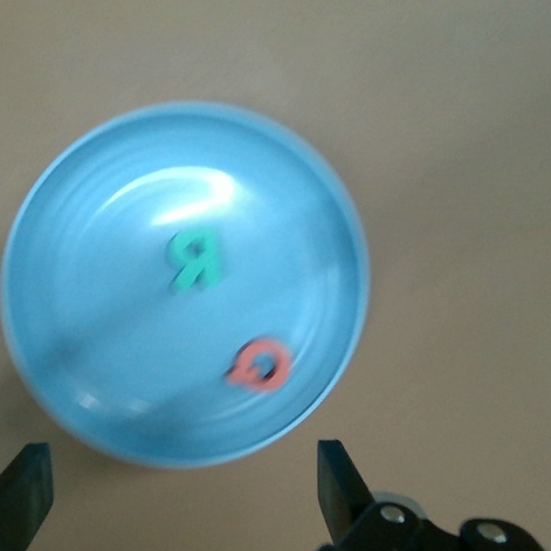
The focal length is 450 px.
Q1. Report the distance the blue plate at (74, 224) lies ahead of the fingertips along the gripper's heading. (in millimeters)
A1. I'd say 91 mm.

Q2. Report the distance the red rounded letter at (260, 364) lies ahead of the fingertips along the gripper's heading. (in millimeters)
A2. I'd say 111 mm.

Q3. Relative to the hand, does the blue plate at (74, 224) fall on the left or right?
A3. Going by the photo, left.

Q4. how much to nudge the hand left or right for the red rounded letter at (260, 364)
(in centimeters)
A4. Maybe 3.9 cm to the right.

